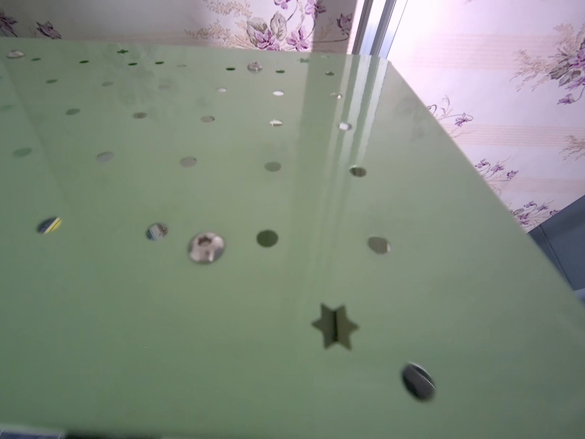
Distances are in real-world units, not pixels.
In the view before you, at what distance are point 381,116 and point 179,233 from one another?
10.1 centimetres

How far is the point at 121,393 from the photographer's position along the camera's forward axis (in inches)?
1.69

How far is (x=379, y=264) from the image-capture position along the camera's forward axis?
0.07 metres

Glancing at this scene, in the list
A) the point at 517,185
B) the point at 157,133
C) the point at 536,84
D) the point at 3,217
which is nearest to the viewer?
the point at 3,217

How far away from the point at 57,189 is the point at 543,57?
0.51 metres

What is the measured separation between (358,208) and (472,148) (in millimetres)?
495

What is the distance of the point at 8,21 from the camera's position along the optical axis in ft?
0.79

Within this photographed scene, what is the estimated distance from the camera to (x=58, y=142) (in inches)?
3.39

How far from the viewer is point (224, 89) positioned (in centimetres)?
12.7

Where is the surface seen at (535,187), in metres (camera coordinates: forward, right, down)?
(0.544, 0.493, -0.061)

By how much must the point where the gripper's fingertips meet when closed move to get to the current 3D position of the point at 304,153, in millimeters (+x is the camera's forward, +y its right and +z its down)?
(0, 12, -73)

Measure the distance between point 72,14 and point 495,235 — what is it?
0.41 metres

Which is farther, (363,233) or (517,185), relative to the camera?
(517,185)

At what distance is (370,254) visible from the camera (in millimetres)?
67

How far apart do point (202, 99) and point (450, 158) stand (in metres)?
0.11

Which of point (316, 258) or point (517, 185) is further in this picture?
point (517, 185)

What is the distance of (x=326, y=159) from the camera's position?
93 millimetres

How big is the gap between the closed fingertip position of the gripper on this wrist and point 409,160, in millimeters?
88

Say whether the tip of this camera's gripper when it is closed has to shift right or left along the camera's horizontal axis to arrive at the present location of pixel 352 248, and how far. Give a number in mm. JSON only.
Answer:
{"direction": "right", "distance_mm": 24}

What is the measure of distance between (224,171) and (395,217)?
2.23 inches

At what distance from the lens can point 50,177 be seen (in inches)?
2.93

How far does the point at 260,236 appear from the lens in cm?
6.7

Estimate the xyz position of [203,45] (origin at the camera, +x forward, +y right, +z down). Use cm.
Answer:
(30.1, -11.3, -20.5)

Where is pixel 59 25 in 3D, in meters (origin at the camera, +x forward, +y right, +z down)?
(0.256, -0.264, -0.206)

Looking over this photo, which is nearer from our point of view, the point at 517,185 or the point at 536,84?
the point at 536,84

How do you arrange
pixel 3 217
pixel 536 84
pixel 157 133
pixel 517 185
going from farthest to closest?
1. pixel 517 185
2. pixel 536 84
3. pixel 157 133
4. pixel 3 217

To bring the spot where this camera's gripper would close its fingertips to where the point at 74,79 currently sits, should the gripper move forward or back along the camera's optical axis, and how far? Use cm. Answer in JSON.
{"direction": "forward", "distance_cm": 2.7}
